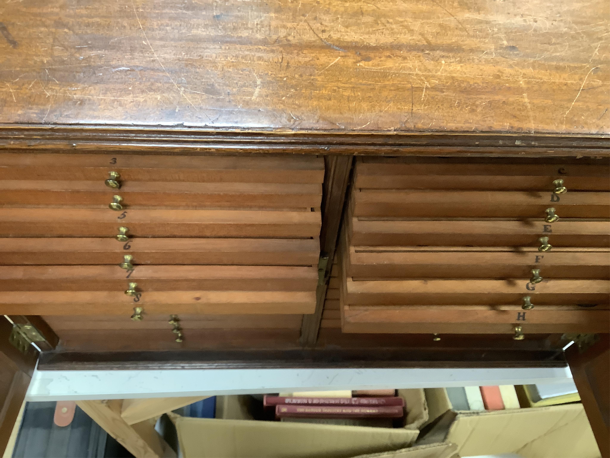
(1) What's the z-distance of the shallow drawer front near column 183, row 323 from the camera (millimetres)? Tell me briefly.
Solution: 594 mm from the camera.
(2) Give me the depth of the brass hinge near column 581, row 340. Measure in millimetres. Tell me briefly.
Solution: Close to 609 mm.
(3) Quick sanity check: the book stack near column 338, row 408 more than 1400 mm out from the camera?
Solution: No
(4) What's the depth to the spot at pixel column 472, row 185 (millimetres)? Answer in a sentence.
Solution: It's 442 mm away.
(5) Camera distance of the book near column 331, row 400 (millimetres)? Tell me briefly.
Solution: Somewhere near 749 mm.
